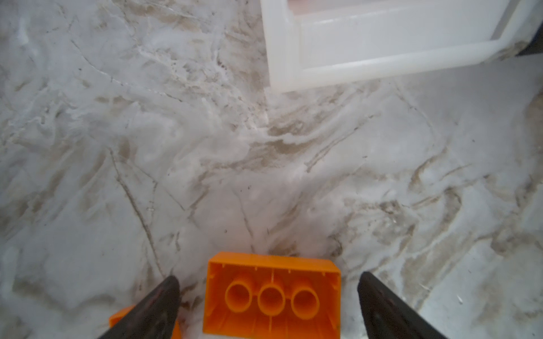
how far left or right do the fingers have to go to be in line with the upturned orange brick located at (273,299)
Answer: right 0.3 centimetres
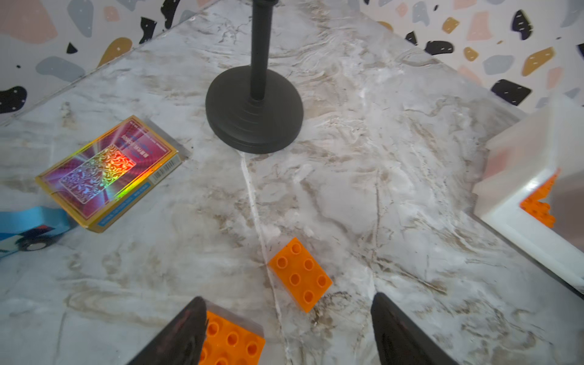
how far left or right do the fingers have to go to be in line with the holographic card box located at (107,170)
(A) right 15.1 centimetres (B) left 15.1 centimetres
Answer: (B)
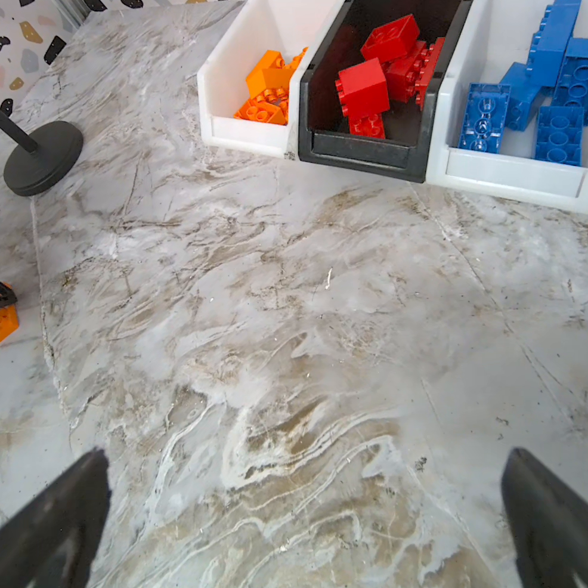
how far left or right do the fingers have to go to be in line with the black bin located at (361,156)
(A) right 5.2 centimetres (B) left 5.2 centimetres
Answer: (A)
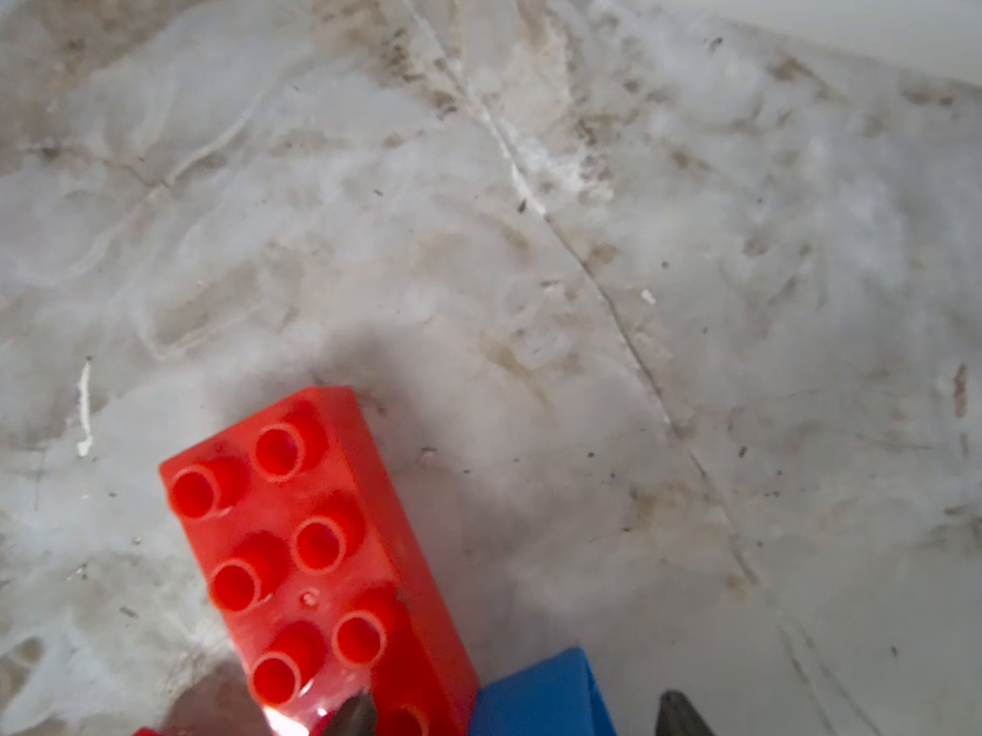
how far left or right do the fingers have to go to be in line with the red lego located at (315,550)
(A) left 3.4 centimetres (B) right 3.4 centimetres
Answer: (A)
